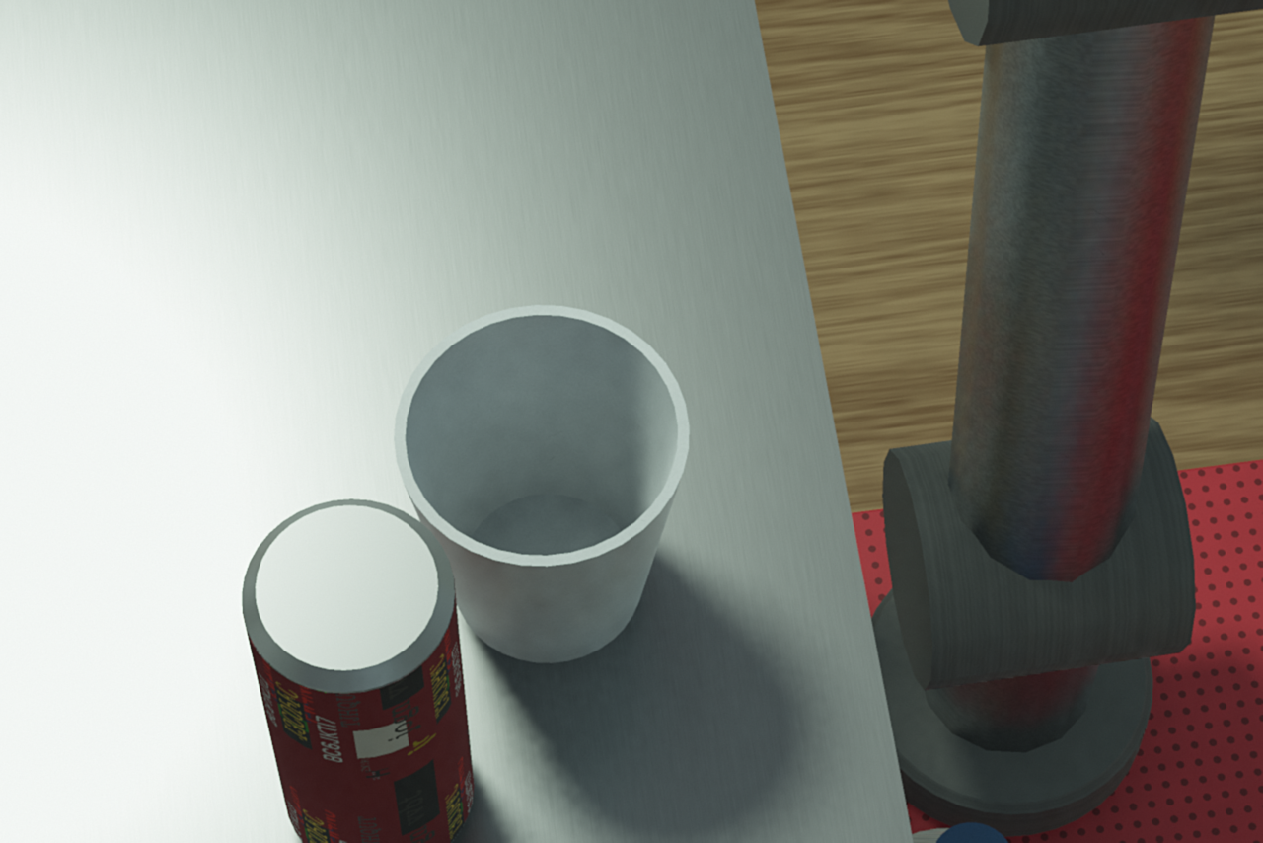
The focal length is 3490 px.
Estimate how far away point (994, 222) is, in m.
1.28
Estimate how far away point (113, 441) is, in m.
1.03
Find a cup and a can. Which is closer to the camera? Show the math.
Cup: pixel (544, 473), depth ≈ 101.2 cm
Can: pixel (361, 674), depth ≈ 85.2 cm
Comparison: 85.2 < 101.2
Closer to the camera: can
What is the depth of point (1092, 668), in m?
1.53
